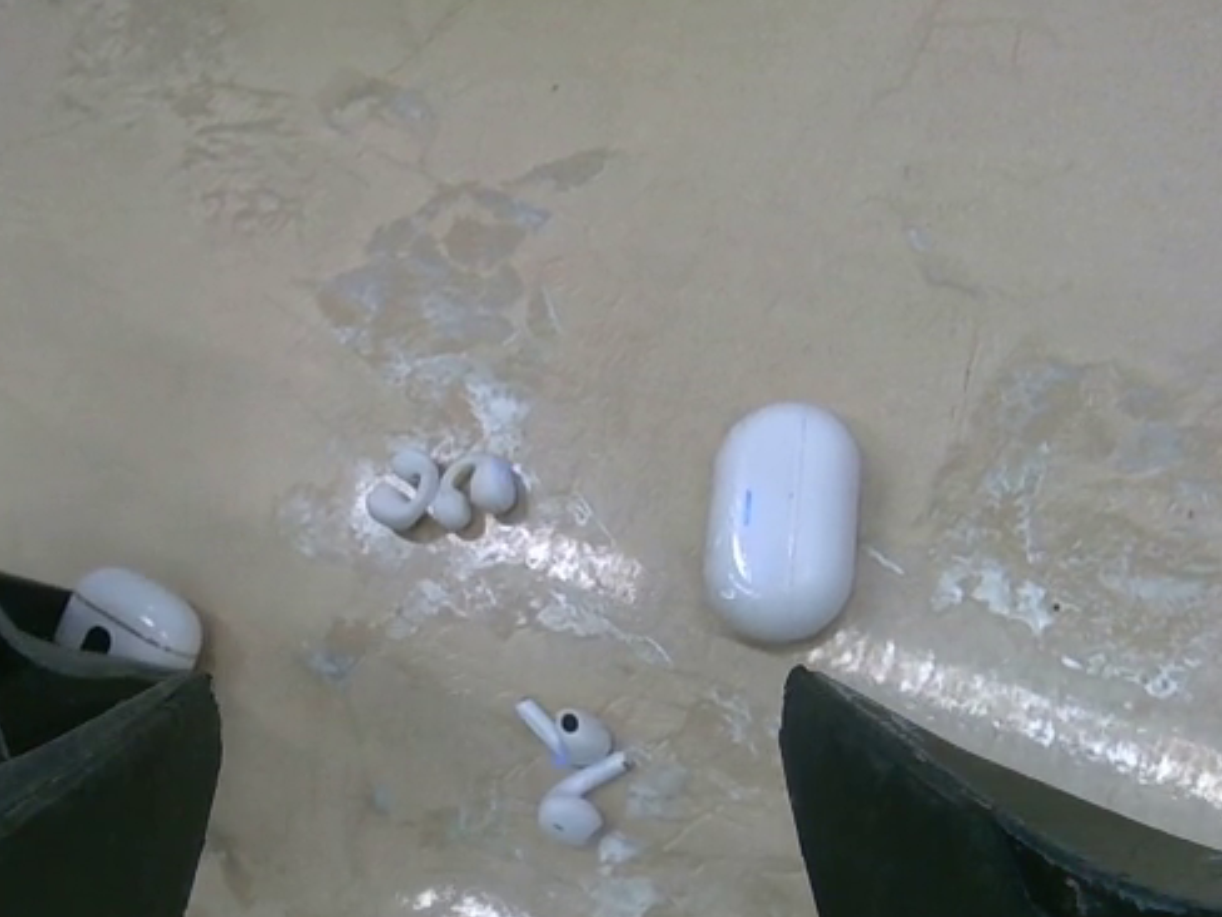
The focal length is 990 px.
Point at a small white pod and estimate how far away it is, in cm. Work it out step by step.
Location: (782, 507)
Opposite edges: (774, 643), (790, 403)
Span in the image = √((790 − 774)² + (643 − 403)²) = 241 px
Real span ≈ 6.6 cm
Distance from the camera = focal length × real span / span in the image = 990 × 6.6 / 241 = 27.1 cm
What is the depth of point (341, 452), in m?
0.346
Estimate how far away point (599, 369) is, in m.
0.319
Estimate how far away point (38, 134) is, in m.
0.440
